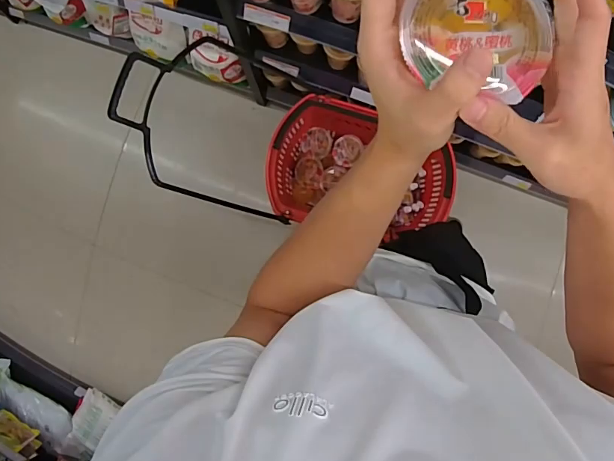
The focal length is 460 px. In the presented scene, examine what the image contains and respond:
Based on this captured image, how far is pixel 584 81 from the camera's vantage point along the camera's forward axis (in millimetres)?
200

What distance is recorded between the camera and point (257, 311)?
41.7cm

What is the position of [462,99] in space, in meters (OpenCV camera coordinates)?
(0.077, -0.066, 0.216)

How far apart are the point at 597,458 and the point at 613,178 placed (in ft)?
0.577

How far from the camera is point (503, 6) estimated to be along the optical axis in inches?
8.80

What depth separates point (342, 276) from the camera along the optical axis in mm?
392

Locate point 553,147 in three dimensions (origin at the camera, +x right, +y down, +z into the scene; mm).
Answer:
(132, -44, 220)

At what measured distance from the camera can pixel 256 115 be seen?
1437mm

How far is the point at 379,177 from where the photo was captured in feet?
1.040

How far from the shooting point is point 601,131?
0.216 m

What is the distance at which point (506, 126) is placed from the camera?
22.7 centimetres

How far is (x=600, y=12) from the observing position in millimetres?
180

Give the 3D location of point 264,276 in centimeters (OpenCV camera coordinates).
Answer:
(-3.9, 4.0, 41.0)
